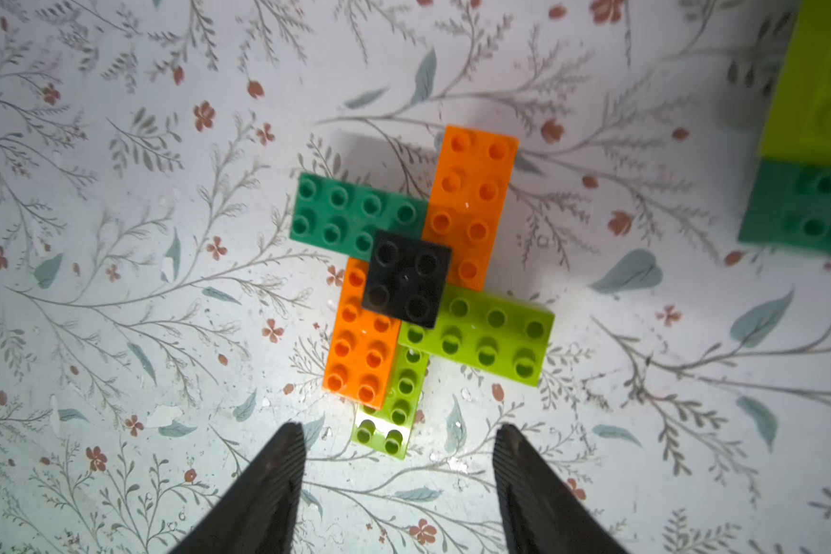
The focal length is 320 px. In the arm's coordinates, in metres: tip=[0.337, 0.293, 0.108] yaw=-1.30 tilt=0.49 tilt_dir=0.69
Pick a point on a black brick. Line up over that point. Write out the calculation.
Black brick: pixel (406, 278)
Spot straight below the gripper: (431, 362)
Gap right in the image ≈ -0.006 m
Gap up in the image ≈ 0.043 m
Image right, in the arm's axes = (cos(yaw), sin(yaw)) = (cos(-1.30), sin(-1.30)) = (0.267, -0.964)
Image up, in the arm's axes = (-sin(yaw), cos(yaw)) = (0.964, 0.267)
Move = gap right × image right + gap up × image up = -0.006 × (0.267, -0.964) + 0.043 × (0.964, 0.267) = (0.040, 0.017) m
New position = tip + move = (0.337, 0.293) + (0.040, 0.017) = (0.377, 0.310) m
Length of the move = √(0.040² + 0.017²) = 0.043 m
Lined up before the move (within 0.02 m)? 0.043 ≥ 0.02, so no
